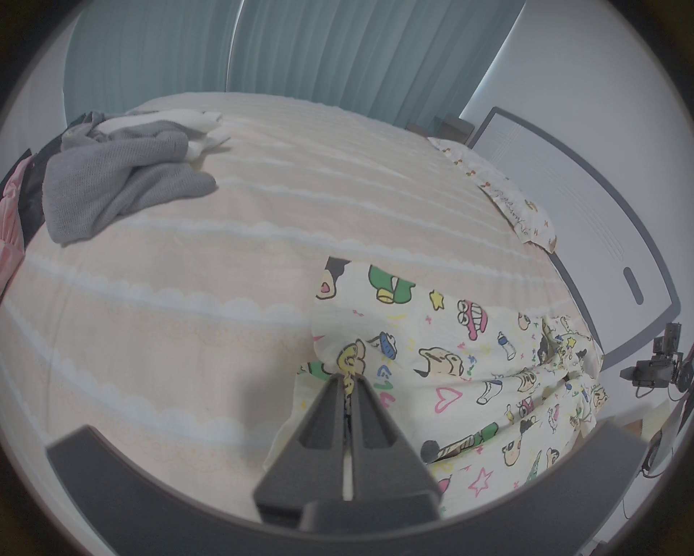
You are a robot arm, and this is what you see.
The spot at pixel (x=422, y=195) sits 32.6 cm from the camera.
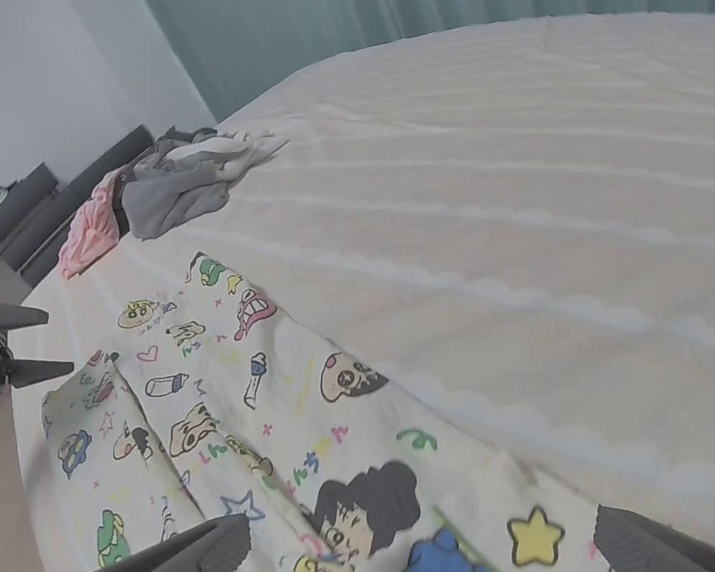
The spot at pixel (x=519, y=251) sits 23.4 cm from the camera.
